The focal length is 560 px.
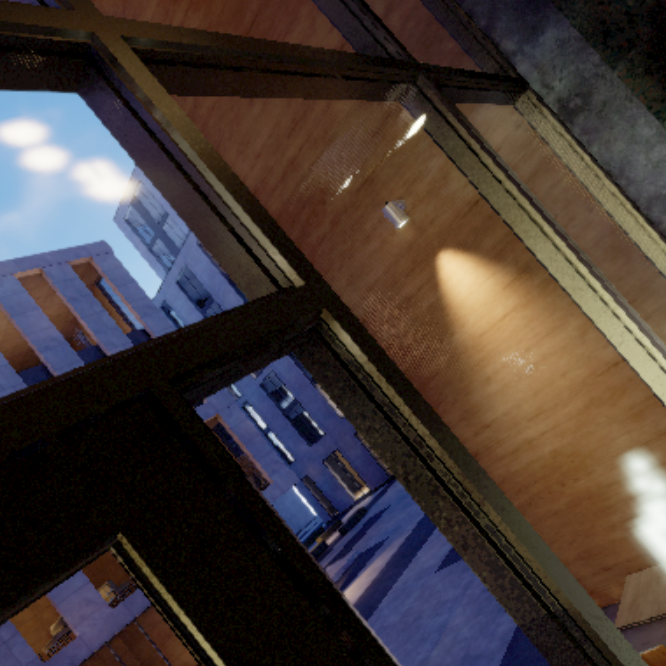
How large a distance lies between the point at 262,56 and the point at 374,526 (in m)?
24.4

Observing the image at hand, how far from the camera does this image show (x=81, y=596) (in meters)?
16.0

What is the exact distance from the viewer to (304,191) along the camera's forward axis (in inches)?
254

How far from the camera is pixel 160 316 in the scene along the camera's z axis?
23.4m

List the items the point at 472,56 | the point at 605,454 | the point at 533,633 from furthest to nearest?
1. the point at 605,454
2. the point at 472,56
3. the point at 533,633

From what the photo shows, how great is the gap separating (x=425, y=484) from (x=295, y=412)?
40.5 m

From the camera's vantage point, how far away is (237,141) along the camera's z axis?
6.78m

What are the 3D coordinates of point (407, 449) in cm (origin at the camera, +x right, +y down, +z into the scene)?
(21, 32, 148)

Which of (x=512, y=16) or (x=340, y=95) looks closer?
(x=340, y=95)

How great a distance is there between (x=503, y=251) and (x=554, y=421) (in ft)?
5.93

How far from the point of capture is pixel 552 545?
595 cm

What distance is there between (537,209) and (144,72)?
212cm

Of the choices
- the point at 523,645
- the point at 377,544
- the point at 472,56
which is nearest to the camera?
the point at 472,56

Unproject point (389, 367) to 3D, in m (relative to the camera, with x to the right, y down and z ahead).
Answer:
(0.16, 0.10, 1.52)

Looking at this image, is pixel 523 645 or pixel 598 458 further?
pixel 523 645

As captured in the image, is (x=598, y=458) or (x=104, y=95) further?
(x=598, y=458)

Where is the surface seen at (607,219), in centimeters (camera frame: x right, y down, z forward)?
(237, -96, 468)

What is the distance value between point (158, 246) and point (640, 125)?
139 feet

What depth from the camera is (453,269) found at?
18.6ft

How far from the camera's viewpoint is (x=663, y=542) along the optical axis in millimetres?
4680

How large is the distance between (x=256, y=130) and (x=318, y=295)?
5.53m

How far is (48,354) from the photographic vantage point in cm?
1992

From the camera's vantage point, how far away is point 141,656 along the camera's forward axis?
22747 millimetres
